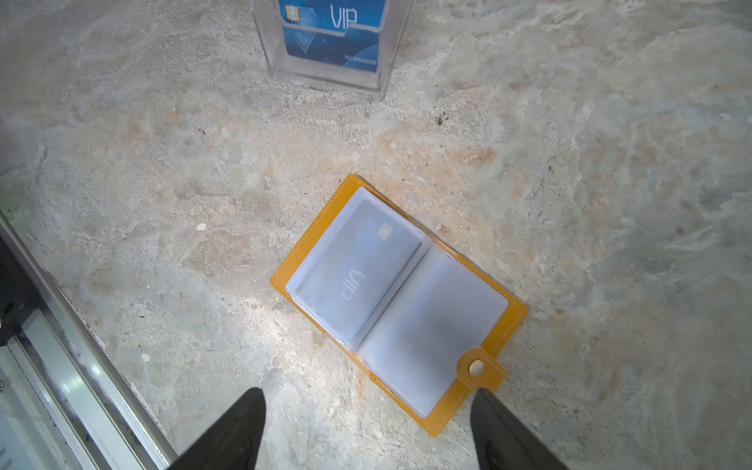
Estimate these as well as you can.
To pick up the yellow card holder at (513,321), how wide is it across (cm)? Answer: around 10.5 centimeters
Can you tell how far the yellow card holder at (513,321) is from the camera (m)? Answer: around 0.180 meters
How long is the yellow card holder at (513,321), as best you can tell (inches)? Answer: around 6.6 inches
